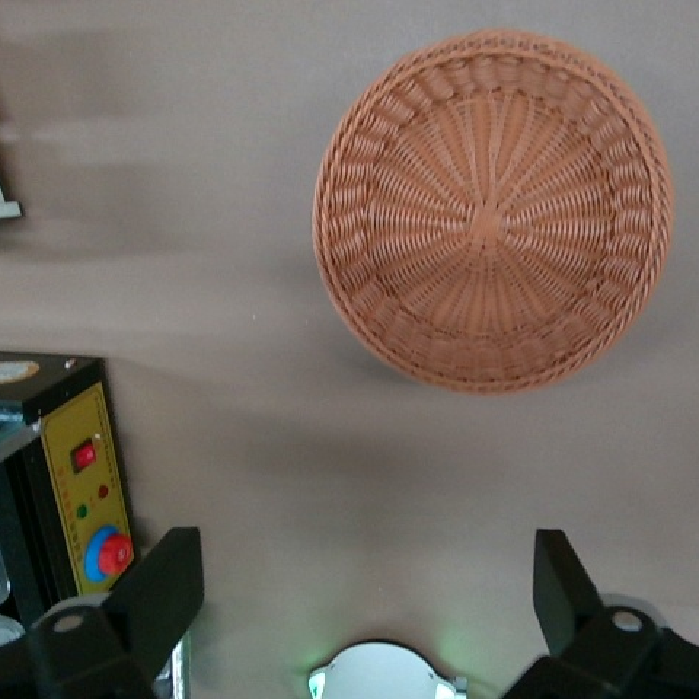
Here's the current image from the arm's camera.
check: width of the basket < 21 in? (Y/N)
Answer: Y
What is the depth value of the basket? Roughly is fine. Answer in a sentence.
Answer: The range from the camera to the basket is 20 in.
